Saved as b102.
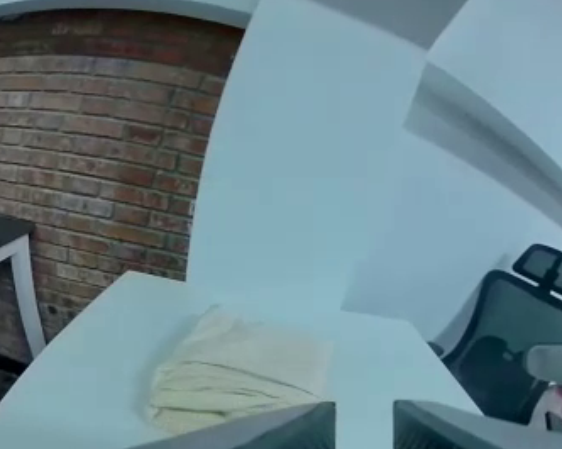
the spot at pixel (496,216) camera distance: 824 mm
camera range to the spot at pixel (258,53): 557 mm
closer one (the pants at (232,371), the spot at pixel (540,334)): the pants at (232,371)
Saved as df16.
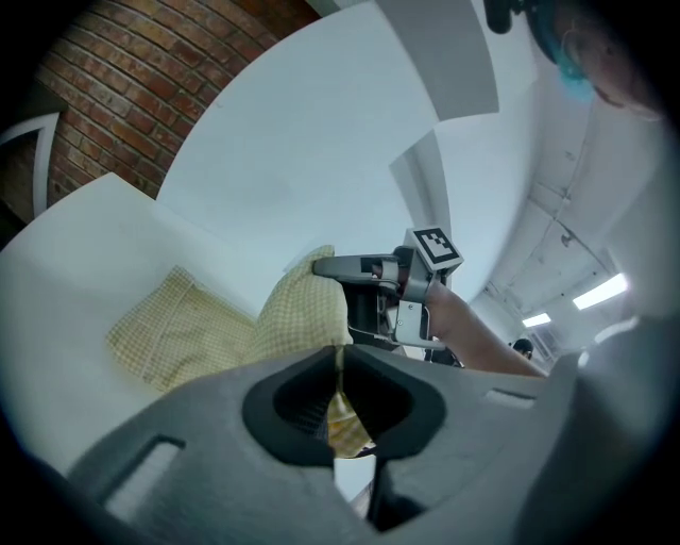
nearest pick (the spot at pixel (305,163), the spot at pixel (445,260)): the spot at pixel (445,260)
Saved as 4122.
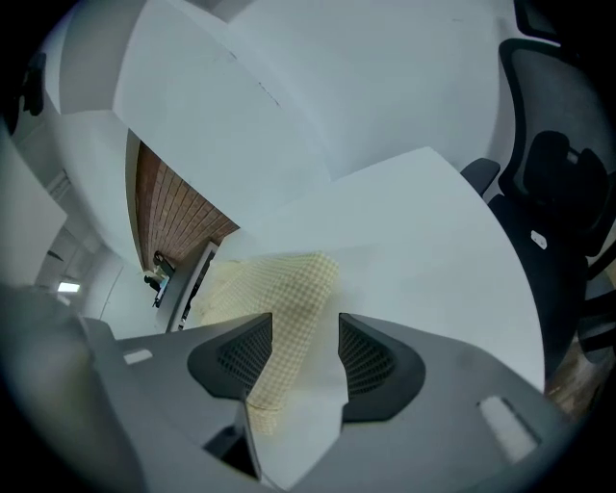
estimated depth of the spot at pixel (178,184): 636 mm
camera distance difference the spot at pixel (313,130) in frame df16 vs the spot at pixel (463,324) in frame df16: 134 mm
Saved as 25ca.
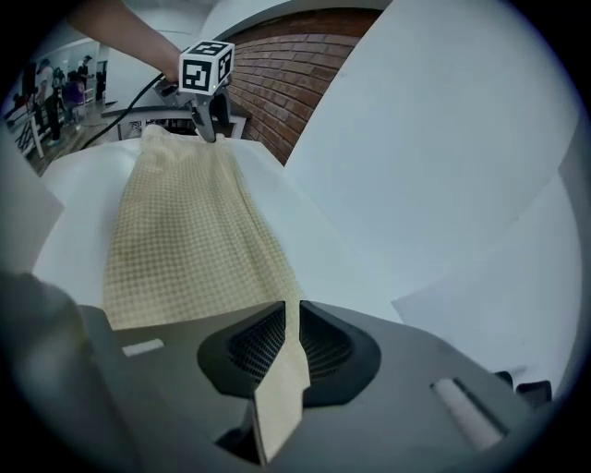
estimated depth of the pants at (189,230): 145 mm
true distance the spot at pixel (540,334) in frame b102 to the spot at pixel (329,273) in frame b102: 947 mm
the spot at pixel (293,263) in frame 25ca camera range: 194 mm
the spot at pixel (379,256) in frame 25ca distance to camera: 240 mm
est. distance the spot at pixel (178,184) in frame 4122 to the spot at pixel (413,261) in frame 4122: 1042 mm
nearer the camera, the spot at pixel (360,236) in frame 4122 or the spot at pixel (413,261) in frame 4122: the spot at pixel (413,261) in frame 4122
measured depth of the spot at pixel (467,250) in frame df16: 1189 mm
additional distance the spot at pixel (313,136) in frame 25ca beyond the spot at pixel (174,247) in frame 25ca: 150 mm
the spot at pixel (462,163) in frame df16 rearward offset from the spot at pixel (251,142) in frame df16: 267 mm
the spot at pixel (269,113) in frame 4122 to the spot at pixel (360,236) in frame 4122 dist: 297 mm
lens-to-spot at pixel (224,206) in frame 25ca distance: 192 mm
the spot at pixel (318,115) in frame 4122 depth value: 284 mm
